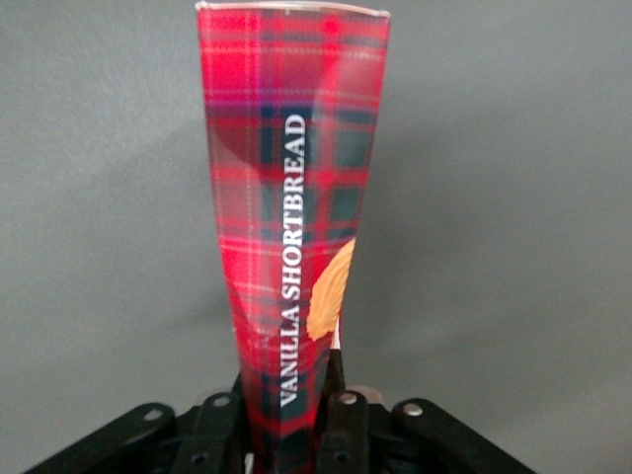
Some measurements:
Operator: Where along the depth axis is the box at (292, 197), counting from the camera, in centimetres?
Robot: 8.8 centimetres
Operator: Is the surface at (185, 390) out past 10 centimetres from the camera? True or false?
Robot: true
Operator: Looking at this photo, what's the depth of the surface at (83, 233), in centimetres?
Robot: 22.6 centimetres
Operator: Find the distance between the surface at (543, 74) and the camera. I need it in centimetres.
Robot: 23.9 centimetres
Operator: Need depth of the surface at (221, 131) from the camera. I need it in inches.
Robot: 3.4 inches
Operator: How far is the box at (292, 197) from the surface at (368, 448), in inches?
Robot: 2.5 inches
